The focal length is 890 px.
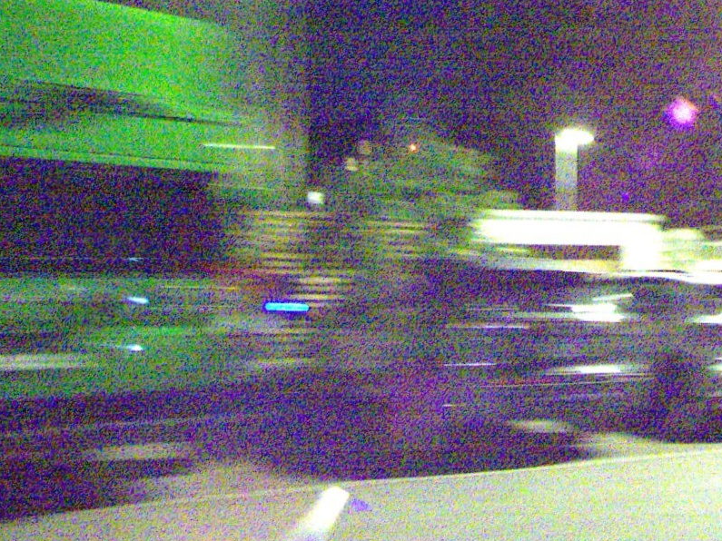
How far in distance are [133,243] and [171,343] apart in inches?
25.9

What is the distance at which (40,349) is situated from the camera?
5.80 meters

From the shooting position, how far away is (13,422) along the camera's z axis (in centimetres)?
569

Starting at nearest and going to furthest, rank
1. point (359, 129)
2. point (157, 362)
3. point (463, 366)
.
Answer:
point (157, 362) → point (463, 366) → point (359, 129)

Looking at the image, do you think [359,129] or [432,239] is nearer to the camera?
[432,239]

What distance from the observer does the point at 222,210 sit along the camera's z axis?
630 cm

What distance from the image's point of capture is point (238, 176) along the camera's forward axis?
6350 mm

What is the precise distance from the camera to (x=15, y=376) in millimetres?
5742

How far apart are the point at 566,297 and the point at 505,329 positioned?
0.66m

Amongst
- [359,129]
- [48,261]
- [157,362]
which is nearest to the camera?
[48,261]

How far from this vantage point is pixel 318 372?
1030cm

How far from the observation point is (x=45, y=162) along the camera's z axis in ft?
19.1

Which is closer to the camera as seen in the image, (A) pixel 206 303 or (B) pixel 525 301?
(A) pixel 206 303

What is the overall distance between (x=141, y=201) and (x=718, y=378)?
17.1 ft

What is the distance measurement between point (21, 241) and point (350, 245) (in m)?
6.64

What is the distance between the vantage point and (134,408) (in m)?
6.15

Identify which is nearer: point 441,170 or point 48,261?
point 48,261

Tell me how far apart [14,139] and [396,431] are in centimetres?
418

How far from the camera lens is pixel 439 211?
12.4 meters

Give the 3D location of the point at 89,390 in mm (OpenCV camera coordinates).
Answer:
(-1597, 707, 5880)

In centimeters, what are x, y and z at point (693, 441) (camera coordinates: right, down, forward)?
(299, 150, 770)

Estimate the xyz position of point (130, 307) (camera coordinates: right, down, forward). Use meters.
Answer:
(-1.40, 0.22, 6.03)

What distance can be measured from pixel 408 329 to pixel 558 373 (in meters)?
1.45
